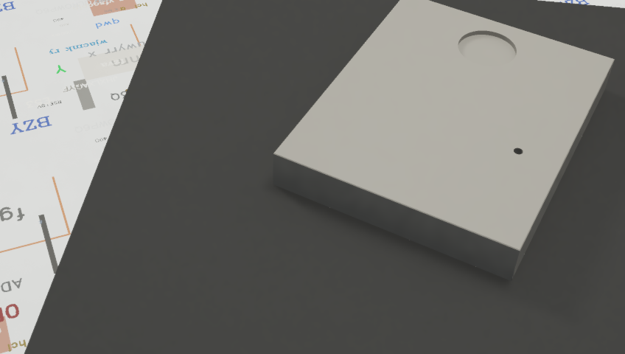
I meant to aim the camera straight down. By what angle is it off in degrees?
45
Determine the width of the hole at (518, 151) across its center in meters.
0.006
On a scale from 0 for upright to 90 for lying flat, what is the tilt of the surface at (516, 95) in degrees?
90
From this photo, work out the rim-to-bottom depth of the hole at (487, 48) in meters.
0.004
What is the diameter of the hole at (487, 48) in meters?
0.043
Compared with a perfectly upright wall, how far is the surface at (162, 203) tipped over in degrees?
90
